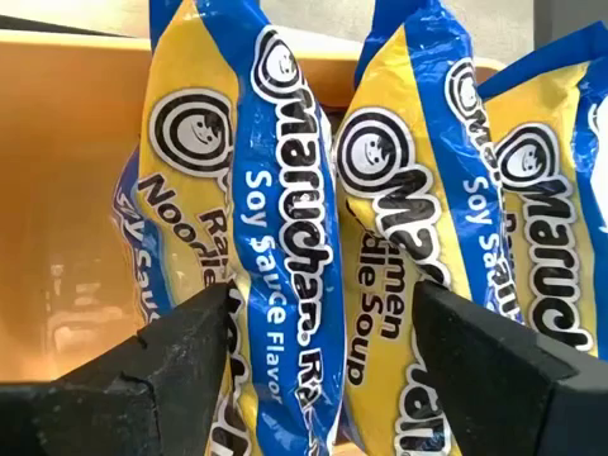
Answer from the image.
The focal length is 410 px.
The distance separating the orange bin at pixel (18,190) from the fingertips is 134 millimetres.
